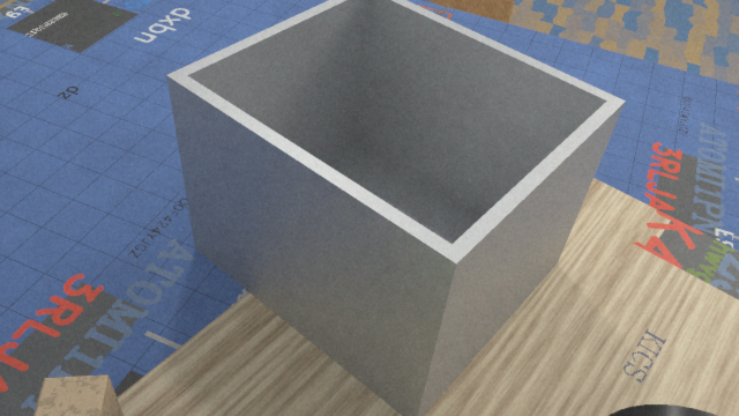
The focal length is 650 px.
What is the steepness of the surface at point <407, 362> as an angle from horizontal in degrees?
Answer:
90
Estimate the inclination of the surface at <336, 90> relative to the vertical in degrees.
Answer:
0
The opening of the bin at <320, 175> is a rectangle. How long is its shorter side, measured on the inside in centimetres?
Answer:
10.0
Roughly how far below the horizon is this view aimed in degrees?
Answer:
44
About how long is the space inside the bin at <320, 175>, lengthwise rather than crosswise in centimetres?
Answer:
11.6
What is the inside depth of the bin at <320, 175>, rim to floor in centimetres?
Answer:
8.7
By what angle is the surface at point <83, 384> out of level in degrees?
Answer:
0
